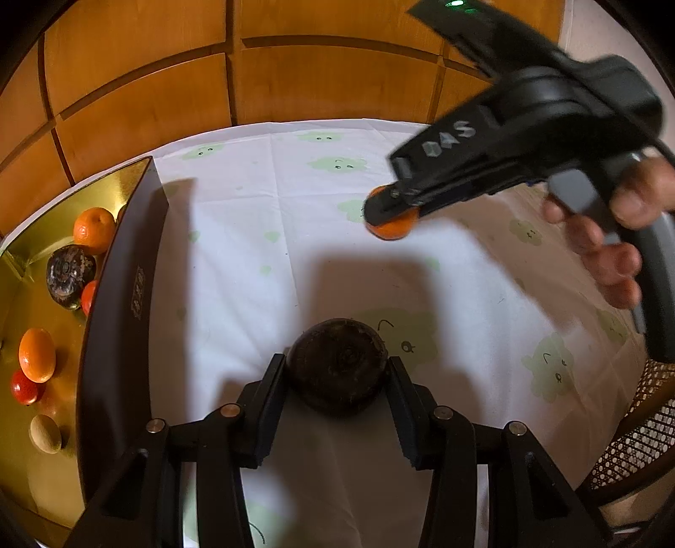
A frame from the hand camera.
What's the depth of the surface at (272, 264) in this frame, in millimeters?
167 millimeters.
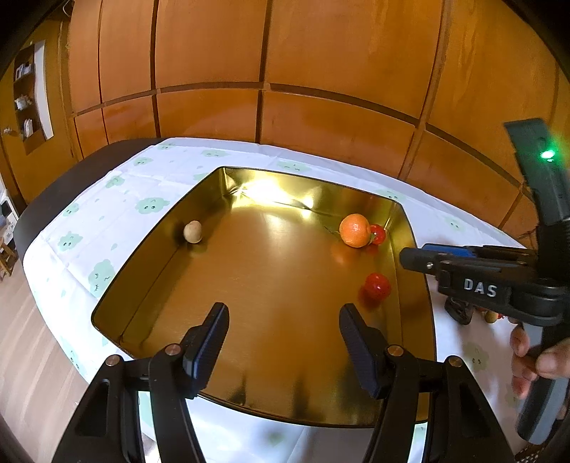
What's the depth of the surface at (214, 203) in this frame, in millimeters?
312 millimeters.
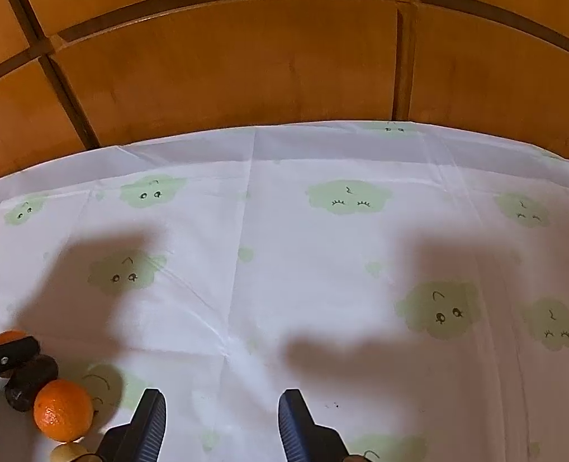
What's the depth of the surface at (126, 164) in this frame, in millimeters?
347 millimeters.
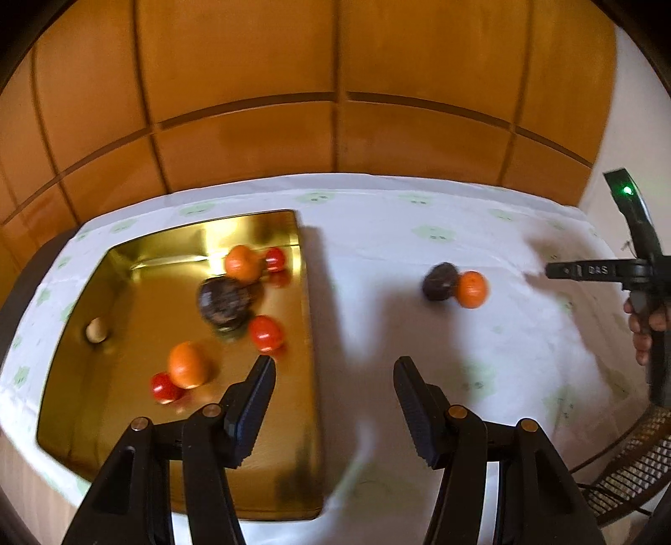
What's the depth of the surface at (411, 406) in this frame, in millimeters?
88 millimeters.
